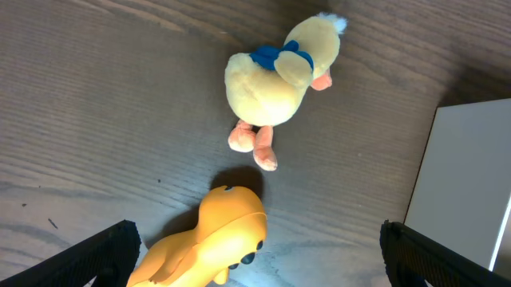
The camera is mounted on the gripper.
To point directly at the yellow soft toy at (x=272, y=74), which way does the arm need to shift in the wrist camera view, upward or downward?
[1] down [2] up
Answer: 2
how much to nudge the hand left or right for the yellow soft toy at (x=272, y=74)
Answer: 12 millimeters right
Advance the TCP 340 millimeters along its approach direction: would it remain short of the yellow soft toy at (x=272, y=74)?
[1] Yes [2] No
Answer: 2
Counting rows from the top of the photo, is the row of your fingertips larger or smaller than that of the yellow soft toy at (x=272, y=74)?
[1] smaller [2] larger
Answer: 2
